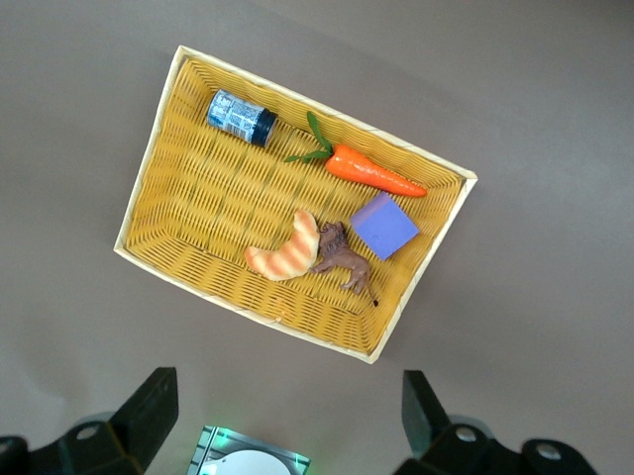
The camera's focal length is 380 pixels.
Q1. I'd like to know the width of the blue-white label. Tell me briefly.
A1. 58 mm or so.

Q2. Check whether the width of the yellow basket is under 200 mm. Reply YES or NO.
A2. NO

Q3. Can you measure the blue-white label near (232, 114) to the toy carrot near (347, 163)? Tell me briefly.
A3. Around 155 mm.

